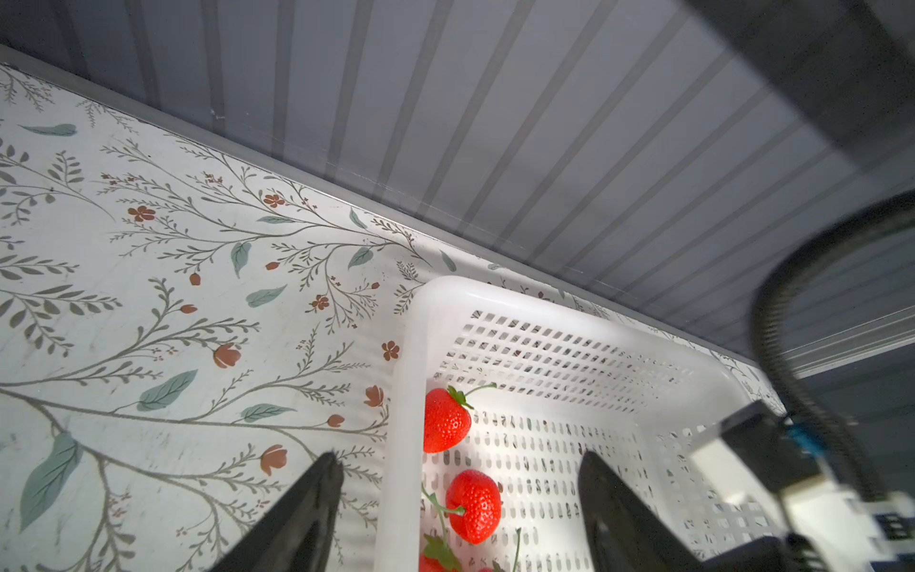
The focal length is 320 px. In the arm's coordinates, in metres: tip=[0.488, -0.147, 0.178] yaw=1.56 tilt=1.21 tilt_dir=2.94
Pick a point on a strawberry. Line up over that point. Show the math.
Strawberry: pixel (472, 493)
Spot straight below the gripper: (397, 497)
Gap right in the picture ≈ 0.072 m
Gap up in the picture ≈ 0.015 m
Picture right, in the arm's axes = (cos(yaw), sin(yaw)) = (cos(1.56), sin(1.56)) = (0.011, 1.000)
Picture up, in the arm's axes = (-sin(yaw), cos(yaw)) = (-1.000, 0.011)
Move = gap right · picture right + gap up · picture up = 0.072 · (0.011, 1.000) + 0.015 · (-1.000, 0.011) = (-0.014, 0.072) m
Target = tip + move = (0.488, -0.147) + (-0.014, 0.072) = (0.474, -0.075) m
Length of the move = √((-0.014)² + 0.072²) = 0.073 m
Lined up before the move (within 0.02 m)? 0.073 ≥ 0.02, so no
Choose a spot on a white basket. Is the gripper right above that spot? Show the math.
White basket: pixel (602, 388)
Spot straight below the gripper: (397, 497)
Gap right in the picture ≈ 0.212 m
Gap up in the picture ≈ 0.105 m
Picture right, in the arm's axes = (cos(yaw), sin(yaw)) = (cos(1.56), sin(1.56)) = (0.011, 1.000)
Picture up, in the arm's axes = (-sin(yaw), cos(yaw)) = (-1.000, 0.011)
Move = gap right · picture right + gap up · picture up = 0.212 · (0.011, 1.000) + 0.105 · (-1.000, 0.011) = (-0.103, 0.213) m
Target = tip + move = (0.488, -0.147) + (-0.103, 0.213) = (0.385, 0.066) m
Length of the move = √((-0.103)² + 0.213²) = 0.237 m
Lined up (within 0.02 m)? 0.237 ≥ 0.02, so no
